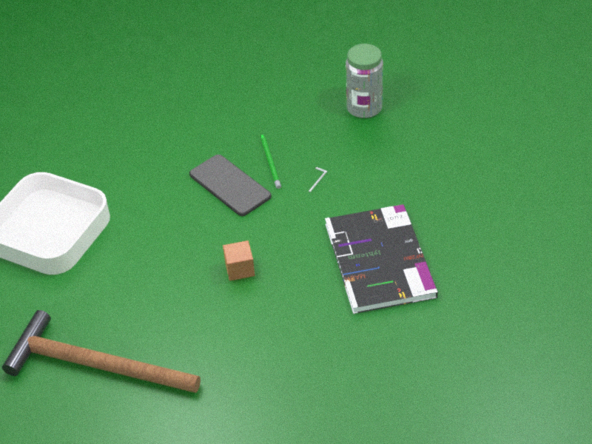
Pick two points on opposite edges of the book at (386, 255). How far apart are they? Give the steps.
True size: about 13.8 cm
Edges: (340, 270), (419, 246)
Size in pixels = sqrt((419 - 340)^2 + (270 - 246)^2) = 83 px
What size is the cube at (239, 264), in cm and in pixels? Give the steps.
True size: about 5.7 cm
Edges: (235, 242), (242, 277)
Size in pixels = sqrt((242 - 235)^2 + (277 - 242)^2) = 36 px
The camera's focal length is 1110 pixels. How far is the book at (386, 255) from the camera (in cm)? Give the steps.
Depth = focal length * true size / size in pixels = 1110 * 13.8 / 83 = 184.6 cm
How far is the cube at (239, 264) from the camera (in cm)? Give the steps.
Depth = focal length * true size / size in pixels = 1110 * 5.7 / 36 = 175.8 cm
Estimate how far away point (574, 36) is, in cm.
219.7
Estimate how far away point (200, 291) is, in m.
1.780
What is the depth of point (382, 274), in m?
1.769
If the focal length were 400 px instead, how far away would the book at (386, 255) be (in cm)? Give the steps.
Depth = focal length * true size / size in pixels = 400 * 13.8 / 83 = 66.5 cm
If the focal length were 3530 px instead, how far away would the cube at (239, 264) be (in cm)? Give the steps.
Depth = focal length * true size / size in pixels = 3530 * 5.7 / 36 = 558.9 cm
